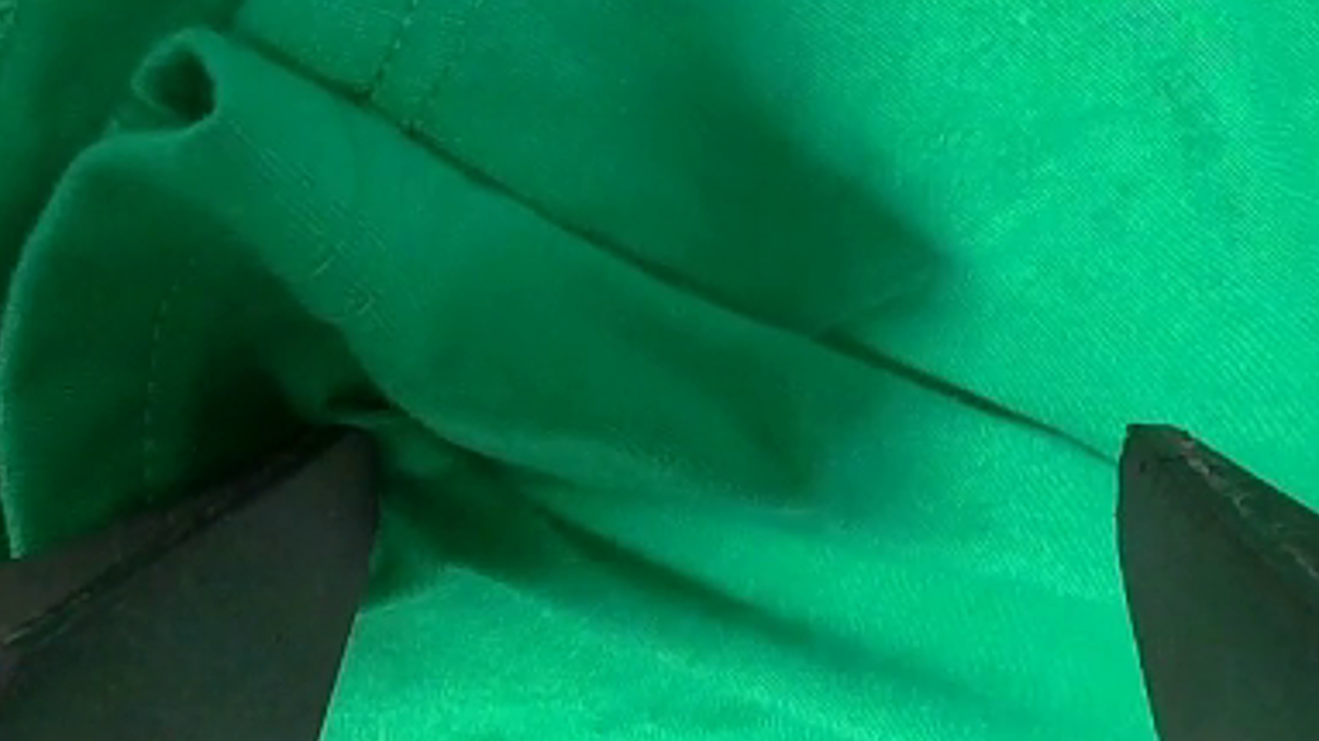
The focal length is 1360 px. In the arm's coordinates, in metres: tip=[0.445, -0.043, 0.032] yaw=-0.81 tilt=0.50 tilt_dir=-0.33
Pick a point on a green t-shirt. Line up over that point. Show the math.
Green t-shirt: at (735, 1)
Where the gripper would land: (709, 410)
Error right in the image ≈ 0.006 m
Error up in the image ≈ 0.048 m
Image right, in the arm's axes = (cos(yaw), sin(yaw)) = (cos(-0.81), sin(-0.81)) = (0.689, -0.724)
Image up, in the arm's axes = (-sin(yaw), cos(yaw)) = (0.724, 0.689)
Move = error right × image right + error up × image up = 0.006 × (0.689, -0.724) + 0.048 × (0.724, 0.689) = (0.039, 0.029) m
New position = tip + move = (0.445, -0.043) + (0.039, 0.029) = (0.484, -0.014) m
Length of the move = √(0.039² + 0.029²) = 0.049 m
Already lined up (within 0.02 m)? 0.049 ≥ 0.02, so no
